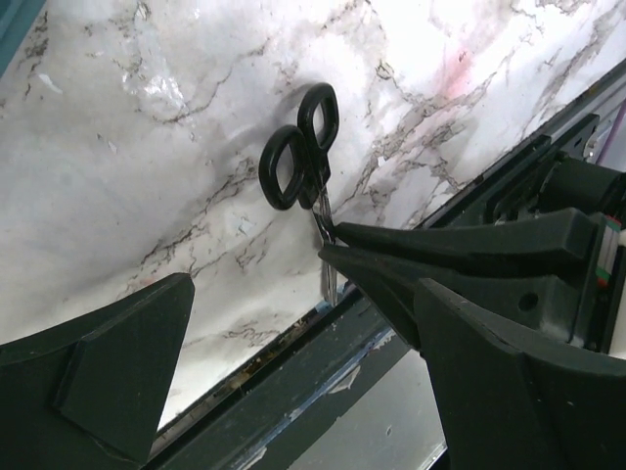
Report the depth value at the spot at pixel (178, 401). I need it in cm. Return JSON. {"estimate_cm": 21.1}
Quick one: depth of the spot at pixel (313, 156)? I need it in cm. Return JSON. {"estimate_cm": 17.8}
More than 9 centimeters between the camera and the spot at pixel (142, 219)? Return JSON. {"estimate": true}
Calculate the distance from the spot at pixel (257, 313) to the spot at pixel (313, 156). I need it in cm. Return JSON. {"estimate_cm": 9.7}
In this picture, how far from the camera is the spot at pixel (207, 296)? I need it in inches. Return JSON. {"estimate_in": 7.5}
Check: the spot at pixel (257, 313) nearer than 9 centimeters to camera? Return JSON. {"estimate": false}
